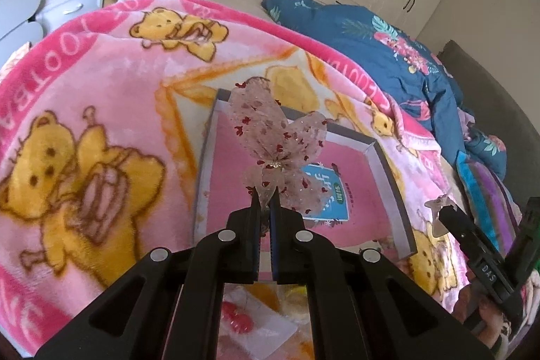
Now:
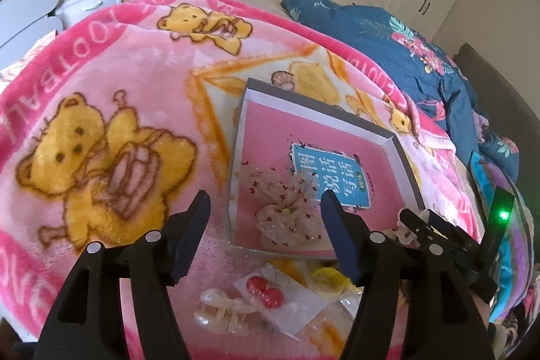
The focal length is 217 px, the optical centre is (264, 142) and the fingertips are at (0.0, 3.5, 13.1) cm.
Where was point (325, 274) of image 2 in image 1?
[300, 294]
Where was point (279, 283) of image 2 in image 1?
[249, 307]
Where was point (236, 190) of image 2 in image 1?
[204, 211]
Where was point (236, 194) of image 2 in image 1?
[205, 215]
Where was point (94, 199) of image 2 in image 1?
[66, 224]
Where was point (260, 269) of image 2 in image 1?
[231, 293]
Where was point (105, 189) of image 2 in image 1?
[76, 214]
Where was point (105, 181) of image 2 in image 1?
[76, 205]
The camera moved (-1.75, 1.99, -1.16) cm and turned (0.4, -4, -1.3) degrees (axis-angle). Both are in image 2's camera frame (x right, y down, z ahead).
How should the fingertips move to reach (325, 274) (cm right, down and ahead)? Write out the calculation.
Match in image 1: (300, 294)
Lens distortion: too large to triangulate
Estimated depth ≈ 17.9 cm
Right of the camera ≈ 6.1 cm
Down from the camera ≈ 13.2 cm
From the fingertips = (right, down, depth) - fingertips = (6.1, 13.2, 17.9) - (0.0, 3.5, 13.1) = (6.1, 9.7, 4.8) cm
Between the fingers? no
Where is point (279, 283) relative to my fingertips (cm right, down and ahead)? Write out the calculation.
Match in image 1: (249, 307)
Lens distortion: too large to triangulate
Estimated depth ≈ 14.1 cm
Right of the camera ≈ 1.2 cm
Down from the camera ≈ 10.9 cm
From the fingertips = (right, down, depth) - fingertips = (1.2, 10.9, 14.1) - (0.0, 3.5, 13.1) = (1.2, 7.4, 1.0) cm
Between the fingers? no
